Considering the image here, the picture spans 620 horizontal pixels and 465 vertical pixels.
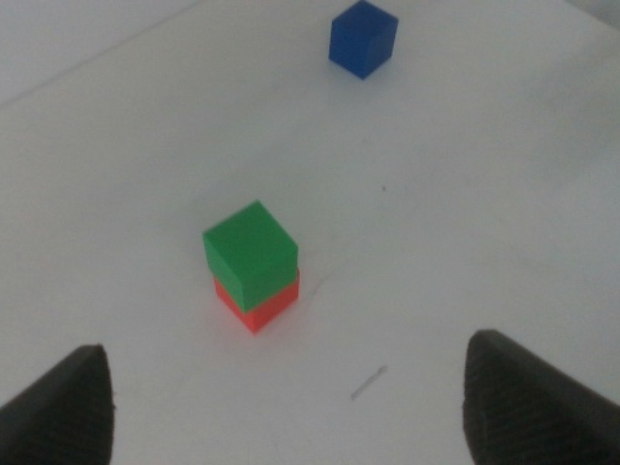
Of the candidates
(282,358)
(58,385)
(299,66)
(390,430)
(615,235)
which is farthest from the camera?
(299,66)

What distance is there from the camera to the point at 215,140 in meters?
0.603

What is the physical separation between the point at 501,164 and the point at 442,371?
0.738ft

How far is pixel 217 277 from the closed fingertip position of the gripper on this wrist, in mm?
332

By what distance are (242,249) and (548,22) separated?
50.2 cm

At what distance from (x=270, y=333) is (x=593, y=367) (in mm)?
254

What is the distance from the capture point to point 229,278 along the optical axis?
1.372ft

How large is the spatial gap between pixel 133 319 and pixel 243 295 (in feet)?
0.433

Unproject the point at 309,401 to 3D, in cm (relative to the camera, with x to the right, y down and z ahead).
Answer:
(-0.1, 13.0, 45.2)

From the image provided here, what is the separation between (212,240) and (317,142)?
228 millimetres

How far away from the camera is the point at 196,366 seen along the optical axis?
467mm

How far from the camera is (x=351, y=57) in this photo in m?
0.636

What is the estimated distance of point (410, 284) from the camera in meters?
0.507

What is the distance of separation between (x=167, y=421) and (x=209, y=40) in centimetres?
44.6

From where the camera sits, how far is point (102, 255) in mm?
526

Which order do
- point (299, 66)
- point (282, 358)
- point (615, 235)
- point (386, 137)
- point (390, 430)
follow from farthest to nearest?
point (299, 66), point (386, 137), point (615, 235), point (282, 358), point (390, 430)

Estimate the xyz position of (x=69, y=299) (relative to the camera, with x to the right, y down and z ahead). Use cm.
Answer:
(-21.0, 5.8, 50.1)

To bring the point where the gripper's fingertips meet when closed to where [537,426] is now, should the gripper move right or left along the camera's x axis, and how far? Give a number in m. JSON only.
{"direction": "right", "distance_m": 0.037}

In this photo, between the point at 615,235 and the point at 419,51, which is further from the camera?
the point at 419,51

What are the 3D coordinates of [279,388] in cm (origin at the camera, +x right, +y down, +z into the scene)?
(-2.4, 12.2, 45.8)

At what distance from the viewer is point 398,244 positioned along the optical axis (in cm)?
53.0

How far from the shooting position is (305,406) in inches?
17.71

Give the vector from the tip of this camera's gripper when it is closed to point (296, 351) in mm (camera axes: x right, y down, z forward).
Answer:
(-9, 68, 355)

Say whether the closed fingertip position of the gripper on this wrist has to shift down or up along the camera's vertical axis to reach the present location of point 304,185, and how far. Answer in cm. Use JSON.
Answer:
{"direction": "up", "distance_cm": 7.5}

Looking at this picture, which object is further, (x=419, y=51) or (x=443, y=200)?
(x=419, y=51)

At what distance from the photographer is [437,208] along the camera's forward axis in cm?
55.1

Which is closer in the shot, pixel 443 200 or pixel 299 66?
pixel 443 200
